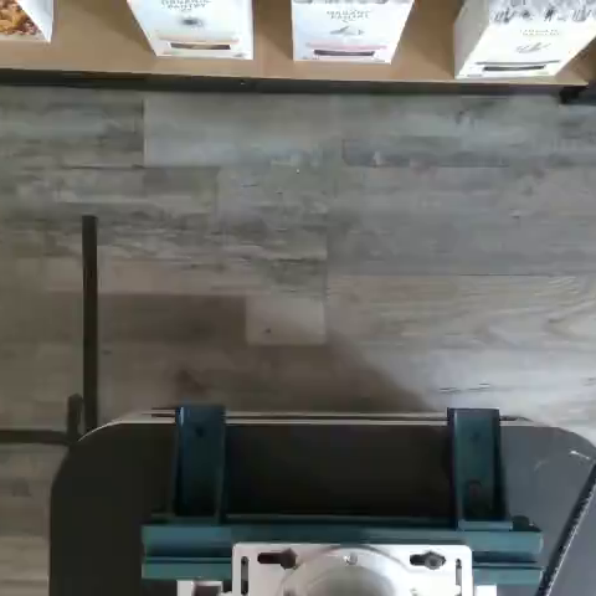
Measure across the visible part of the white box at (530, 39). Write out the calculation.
Actual size ≈ 15.5 cm
Edges: (455, 39), (591, 39)
Size in the image = 591 - 455 = 136 px
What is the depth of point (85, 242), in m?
1.000
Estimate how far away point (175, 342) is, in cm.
99.7
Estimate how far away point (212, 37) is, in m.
0.857
